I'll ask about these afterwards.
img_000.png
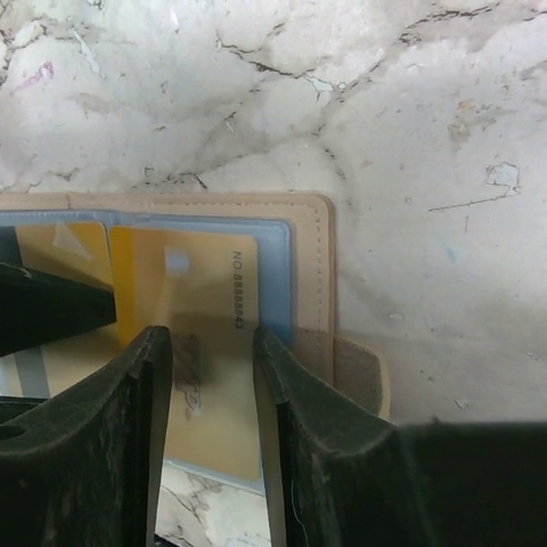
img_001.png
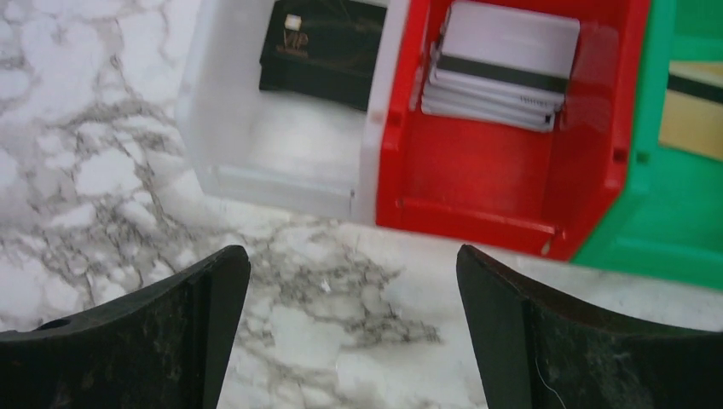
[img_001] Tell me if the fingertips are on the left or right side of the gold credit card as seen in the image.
Left.

